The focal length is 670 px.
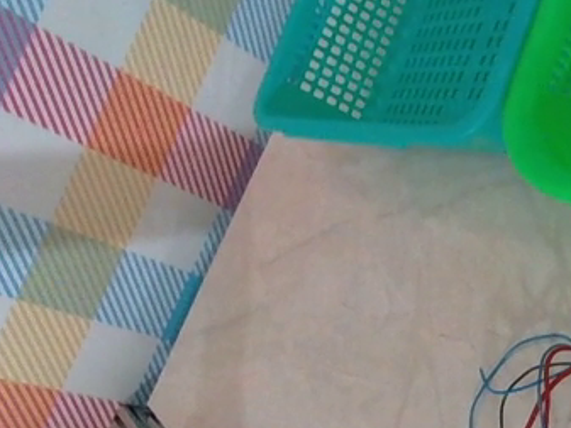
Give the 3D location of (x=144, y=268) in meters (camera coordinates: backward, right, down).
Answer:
(-0.777, -0.159, 0.063)

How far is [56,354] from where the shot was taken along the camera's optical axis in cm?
74.7

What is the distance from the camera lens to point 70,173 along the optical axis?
71.2 centimetres

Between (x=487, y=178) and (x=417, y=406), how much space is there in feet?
0.578

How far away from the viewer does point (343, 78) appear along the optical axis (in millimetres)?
605

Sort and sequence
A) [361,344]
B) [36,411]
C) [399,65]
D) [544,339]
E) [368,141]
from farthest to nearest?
[36,411]
[399,65]
[361,344]
[368,141]
[544,339]

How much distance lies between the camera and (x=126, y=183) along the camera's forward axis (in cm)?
74.4

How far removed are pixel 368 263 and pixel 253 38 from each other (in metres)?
0.350

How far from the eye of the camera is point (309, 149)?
683 millimetres

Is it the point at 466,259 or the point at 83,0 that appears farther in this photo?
the point at 83,0

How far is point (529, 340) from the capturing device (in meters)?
0.413

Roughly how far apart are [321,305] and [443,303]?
13.5 centimetres

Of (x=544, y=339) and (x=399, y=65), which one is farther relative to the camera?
(x=399, y=65)

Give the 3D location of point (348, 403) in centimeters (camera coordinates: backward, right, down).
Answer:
(-51.6, 5.0, 15.0)

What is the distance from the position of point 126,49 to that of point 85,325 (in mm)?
302

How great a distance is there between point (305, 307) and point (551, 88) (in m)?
0.307

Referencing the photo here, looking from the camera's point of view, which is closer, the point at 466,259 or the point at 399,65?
the point at 466,259

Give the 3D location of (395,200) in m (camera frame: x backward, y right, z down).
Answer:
(-0.558, 0.094, -0.011)

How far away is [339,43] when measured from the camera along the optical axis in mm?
601

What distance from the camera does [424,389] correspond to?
463mm

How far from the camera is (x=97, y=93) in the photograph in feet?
2.324

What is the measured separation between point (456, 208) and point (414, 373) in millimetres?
129

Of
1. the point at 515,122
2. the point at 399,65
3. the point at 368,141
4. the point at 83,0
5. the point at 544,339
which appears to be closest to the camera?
the point at 515,122
